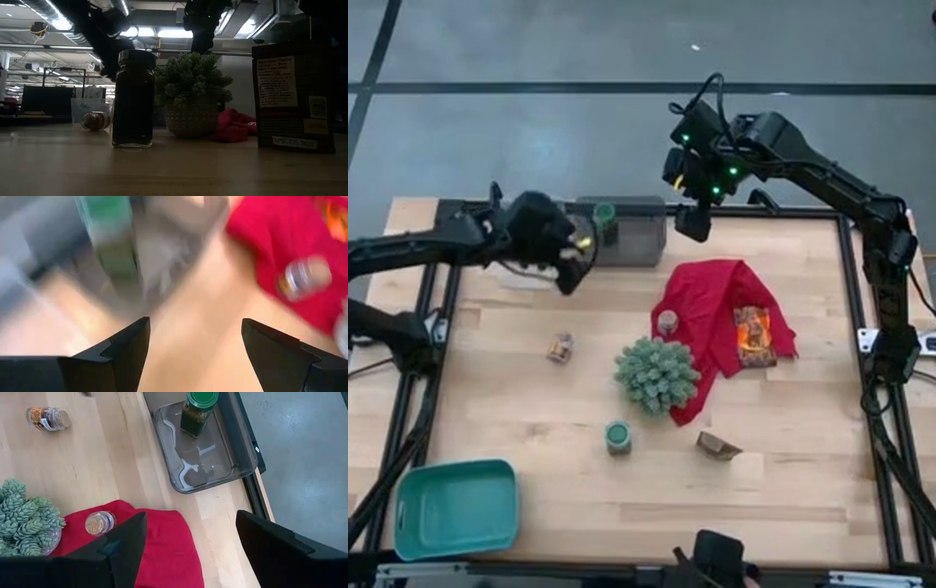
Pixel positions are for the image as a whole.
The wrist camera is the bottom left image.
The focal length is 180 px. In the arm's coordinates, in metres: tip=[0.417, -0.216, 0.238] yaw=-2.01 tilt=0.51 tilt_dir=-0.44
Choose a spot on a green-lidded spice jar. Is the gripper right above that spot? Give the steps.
Green-lidded spice jar: at (196, 414)
Spot straight below the gripper: (179, 518)
Error right in the image ≈ 0.024 m
Error up in the image ≈ 0.157 m
Image right, in the arm's axes = (cos(yaw), sin(yaw)) = (cos(-2.01), sin(-2.01)) = (-0.425, -0.905)
Image up, in the arm's axes = (-sin(yaw), cos(yaw)) = (0.905, -0.425)
Move = error right * image right + error up * image up = 0.024 * (-0.425, -0.905) + 0.157 * (0.905, -0.425) = (0.132, -0.088) m
Target = tip + move = (0.417, -0.216) + (0.132, -0.088) = (0.549, -0.304) m
Distance to move = sqrt(0.132^2 + (-0.088)^2) = 0.159 m
Lined up (within 0.02 m)? 0.159 >= 0.02, so no
